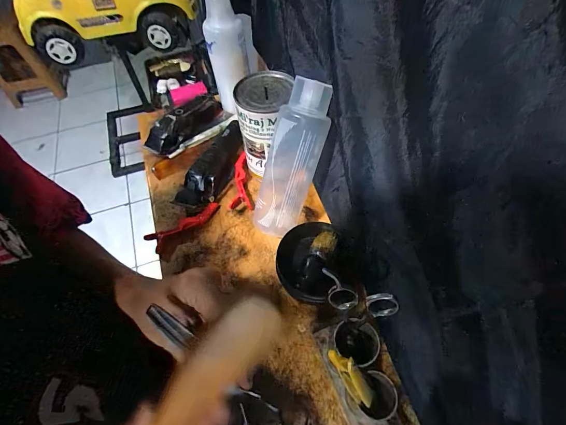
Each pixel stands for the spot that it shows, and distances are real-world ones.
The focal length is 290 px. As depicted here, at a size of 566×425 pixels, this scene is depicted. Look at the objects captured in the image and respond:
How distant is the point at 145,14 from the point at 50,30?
0.370 metres

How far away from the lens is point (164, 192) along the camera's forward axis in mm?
464

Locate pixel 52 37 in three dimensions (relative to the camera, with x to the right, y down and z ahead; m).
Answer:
(-0.911, -0.694, 1.160)

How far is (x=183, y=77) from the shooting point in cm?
117.3

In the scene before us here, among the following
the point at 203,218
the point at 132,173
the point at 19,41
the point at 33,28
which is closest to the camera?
the point at 203,218

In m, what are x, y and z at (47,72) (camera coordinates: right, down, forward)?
(-1.705, -1.017, 2.126)

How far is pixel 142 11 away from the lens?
1.238 metres

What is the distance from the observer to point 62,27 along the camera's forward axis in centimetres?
117.1

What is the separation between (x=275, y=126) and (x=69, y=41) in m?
1.317

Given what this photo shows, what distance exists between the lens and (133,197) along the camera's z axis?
174.2 cm

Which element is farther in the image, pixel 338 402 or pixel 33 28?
pixel 33 28

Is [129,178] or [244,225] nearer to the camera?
[244,225]

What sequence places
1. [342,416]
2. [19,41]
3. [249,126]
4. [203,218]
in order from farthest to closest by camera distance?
[19,41]
[203,218]
[249,126]
[342,416]

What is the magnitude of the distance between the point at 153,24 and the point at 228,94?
106.9 cm

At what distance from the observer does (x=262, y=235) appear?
0.428m

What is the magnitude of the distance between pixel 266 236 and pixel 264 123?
0.158 m

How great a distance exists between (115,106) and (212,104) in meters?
2.141

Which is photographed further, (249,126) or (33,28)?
(33,28)

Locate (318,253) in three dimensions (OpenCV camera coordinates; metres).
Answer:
(0.044, 0.051, 0.366)

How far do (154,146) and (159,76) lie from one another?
85.9 cm

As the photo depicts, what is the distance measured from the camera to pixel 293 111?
33.0cm

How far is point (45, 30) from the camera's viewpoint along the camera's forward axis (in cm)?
114.7

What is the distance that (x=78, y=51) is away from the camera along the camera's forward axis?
1218 millimetres
